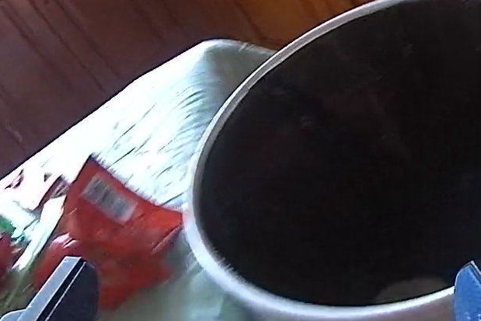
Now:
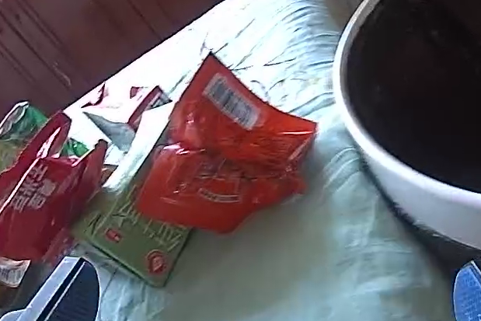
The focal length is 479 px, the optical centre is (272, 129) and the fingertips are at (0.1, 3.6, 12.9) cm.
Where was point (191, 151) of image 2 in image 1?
[74, 243]
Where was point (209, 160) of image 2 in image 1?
[89, 251]
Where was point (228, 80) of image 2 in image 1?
[105, 180]
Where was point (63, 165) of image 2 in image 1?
out of view
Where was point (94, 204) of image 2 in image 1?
[5, 283]
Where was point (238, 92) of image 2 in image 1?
[115, 190]
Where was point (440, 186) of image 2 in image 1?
[261, 294]
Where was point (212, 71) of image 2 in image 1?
[91, 173]
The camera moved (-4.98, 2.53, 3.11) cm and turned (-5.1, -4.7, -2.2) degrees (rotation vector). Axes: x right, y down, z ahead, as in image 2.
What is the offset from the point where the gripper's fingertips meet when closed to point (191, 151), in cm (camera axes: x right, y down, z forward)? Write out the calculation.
In image 1: (74, 243)
Lens distortion: too large to triangulate
Depth by eye ≈ 21.1 cm
Right of the camera = (x − centre x) × depth / focal length = (191 − 272) × 21.1 / 479 = -3.6 cm
Down from the camera = (y − centre y) × depth / focal length = (151 − 129) × 21.1 / 479 = 1.0 cm
From the fingertips = (right, down, depth) − fingertips = (-3.6, 1.0, 21.1) − (0.1, 3.6, 12.9) = (-3.7, -2.6, 8.2) cm
Between the fingers? no
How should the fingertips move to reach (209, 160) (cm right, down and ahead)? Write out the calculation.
In image 1: (89, 251)
Lens distortion: too large to triangulate
Depth by eye ≈ 21.1 cm
Right of the camera = (x − centre x) × depth / focal length = (209 − 272) × 21.1 / 479 = -2.8 cm
Down from the camera = (y − centre y) × depth / focal length = (160 − 129) × 21.1 / 479 = 1.4 cm
From the fingertips = (right, down, depth) − fingertips = (-2.8, 1.4, 21.1) − (0.1, 3.6, 12.9) = (-2.9, -2.2, 8.2) cm
Between the fingers? no
